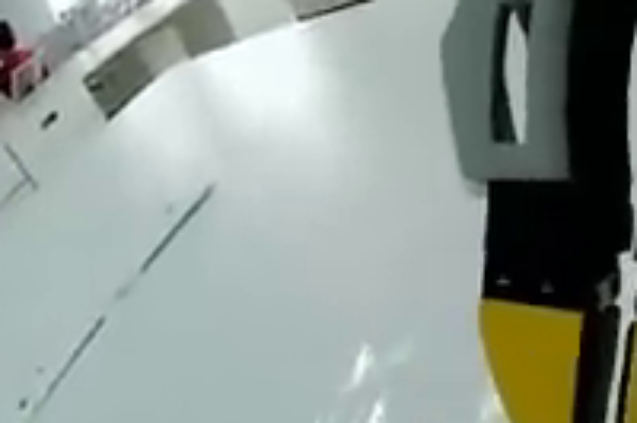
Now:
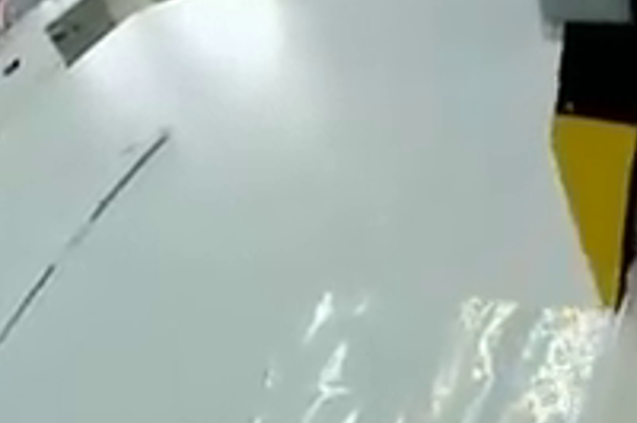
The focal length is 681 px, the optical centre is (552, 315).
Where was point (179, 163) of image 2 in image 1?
[224, 216]
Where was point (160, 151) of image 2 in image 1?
[205, 205]
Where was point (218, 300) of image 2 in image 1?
[266, 349]
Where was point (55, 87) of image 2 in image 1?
[95, 140]
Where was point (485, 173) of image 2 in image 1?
hidden
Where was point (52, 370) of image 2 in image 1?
[105, 416]
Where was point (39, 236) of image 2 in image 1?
[88, 287]
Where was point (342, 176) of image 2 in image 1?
[382, 228]
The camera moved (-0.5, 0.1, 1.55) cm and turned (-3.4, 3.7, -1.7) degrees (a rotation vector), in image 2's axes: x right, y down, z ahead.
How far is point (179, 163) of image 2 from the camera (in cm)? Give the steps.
Same point in image 1: (224, 216)
Lens distortion: too large to triangulate
Depth ≈ 47.9 cm
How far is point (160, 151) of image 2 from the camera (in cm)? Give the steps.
Same point in image 1: (205, 205)
Lens distortion: too large to triangulate
Depth ≈ 51.4 cm
